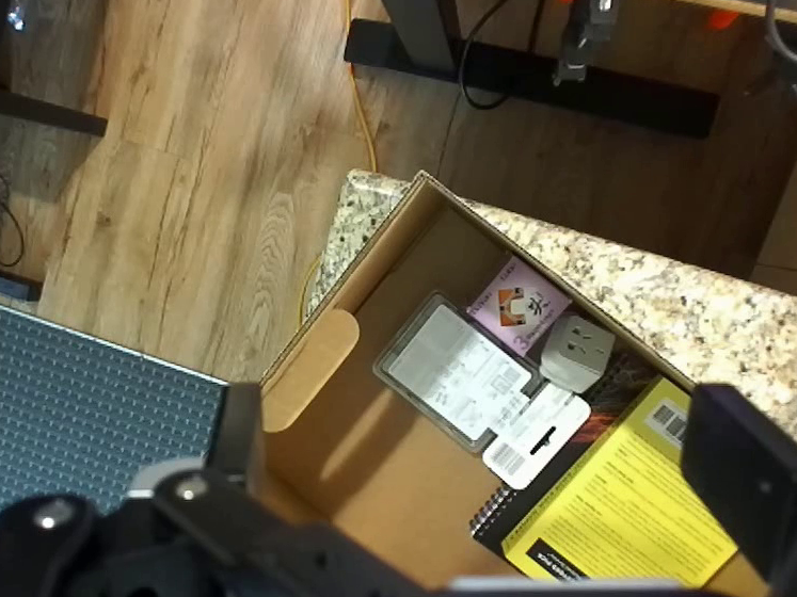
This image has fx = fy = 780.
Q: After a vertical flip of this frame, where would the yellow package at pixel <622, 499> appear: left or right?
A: right
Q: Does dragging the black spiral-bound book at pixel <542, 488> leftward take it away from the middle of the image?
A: no
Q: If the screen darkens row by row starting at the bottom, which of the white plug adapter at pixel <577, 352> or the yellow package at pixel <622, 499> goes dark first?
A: the yellow package
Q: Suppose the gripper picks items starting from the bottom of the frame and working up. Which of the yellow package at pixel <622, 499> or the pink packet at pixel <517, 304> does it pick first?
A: the yellow package
